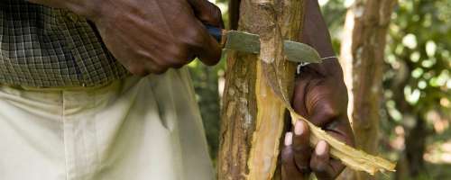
1. Tell me how far into the scene the knife seen at x=254, y=45 sits, measured from the camera. A rough figure will do.
182 cm.
2. what is distance of the spot at pixel x=169, y=28 to the camera
A rough figure will do.
175 cm.
3. how far is the spot at pixel x=91, y=90 from the knife seen at x=254, y=45 in real life
A rough figure will do.
32 cm.
4. Say how far the spot at pixel x=169, y=28 is from the spot at pixel x=125, y=110. A rough figure will do.
28 cm.
5. Depth of the spot at pixel x=125, y=110 from the viewer? A rough figure will do.
199 cm.
